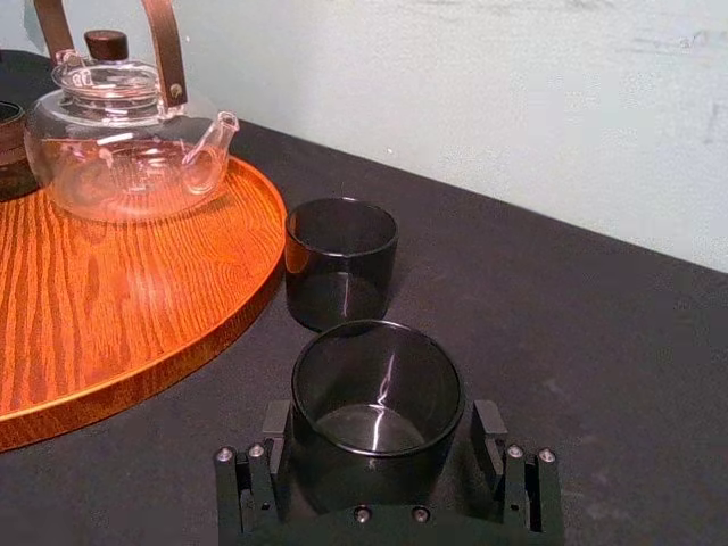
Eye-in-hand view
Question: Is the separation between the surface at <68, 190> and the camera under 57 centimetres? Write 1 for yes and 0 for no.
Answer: 1

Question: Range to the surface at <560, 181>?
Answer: 40.6 centimetres

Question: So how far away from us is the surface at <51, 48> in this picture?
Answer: 33.8 centimetres

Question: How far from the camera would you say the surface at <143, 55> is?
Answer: 60.6 centimetres

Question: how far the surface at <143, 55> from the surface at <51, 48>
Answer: 30.5 centimetres

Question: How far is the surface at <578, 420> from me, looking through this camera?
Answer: 23.3 centimetres

